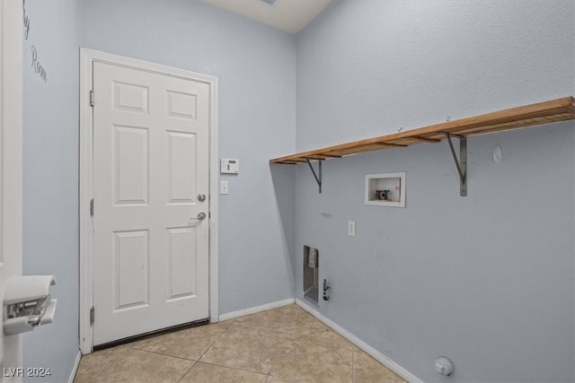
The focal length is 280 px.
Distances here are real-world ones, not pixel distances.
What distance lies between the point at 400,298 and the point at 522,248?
2.41ft

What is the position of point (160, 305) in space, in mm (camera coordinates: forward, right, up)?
(2139, -975, -875)

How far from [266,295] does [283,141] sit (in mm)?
1479

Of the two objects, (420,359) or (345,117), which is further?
(345,117)

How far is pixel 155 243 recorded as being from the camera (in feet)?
6.95

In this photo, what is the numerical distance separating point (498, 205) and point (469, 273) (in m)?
0.36

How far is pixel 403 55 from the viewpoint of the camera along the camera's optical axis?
1714mm

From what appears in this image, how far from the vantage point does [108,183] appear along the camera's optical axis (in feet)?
6.41

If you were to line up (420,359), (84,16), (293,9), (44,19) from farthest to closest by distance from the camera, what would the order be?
(293,9) → (84,16) → (420,359) → (44,19)

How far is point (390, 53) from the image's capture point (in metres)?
1.80

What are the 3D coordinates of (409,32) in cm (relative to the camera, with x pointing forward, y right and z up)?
(168, 73, 96)

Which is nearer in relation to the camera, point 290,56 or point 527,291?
point 527,291

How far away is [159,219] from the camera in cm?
213

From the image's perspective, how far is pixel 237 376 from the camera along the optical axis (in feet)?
5.54

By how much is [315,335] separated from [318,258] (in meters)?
0.62

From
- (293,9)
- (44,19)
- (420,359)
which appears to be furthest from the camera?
(293,9)

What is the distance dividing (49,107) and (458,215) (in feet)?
6.50

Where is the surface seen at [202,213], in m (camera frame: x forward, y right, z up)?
(2.29, -0.70, -0.18)

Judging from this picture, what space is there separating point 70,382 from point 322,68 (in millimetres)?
2748

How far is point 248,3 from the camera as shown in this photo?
2.32m

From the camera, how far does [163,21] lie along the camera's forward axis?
2143 millimetres

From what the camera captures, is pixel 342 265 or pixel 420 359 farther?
pixel 342 265

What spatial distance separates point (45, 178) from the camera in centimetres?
114
